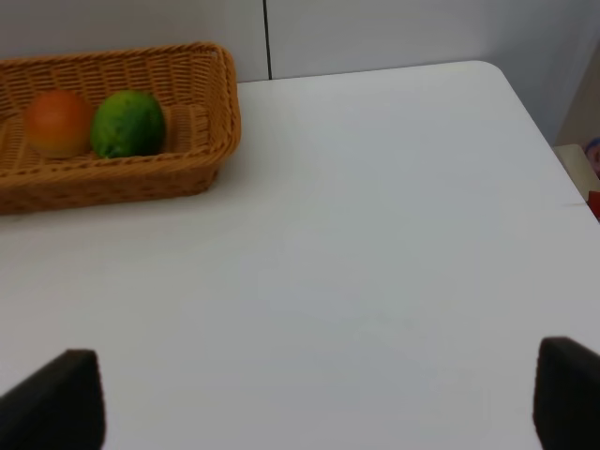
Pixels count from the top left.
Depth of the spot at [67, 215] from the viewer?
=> Maybe 509 mm.
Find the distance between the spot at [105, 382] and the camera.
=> Estimated at 392 mm.
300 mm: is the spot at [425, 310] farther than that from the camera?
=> Yes.
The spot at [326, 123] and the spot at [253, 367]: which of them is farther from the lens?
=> The spot at [326, 123], by depth.
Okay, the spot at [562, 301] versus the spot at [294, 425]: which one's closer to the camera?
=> The spot at [294, 425] is closer.
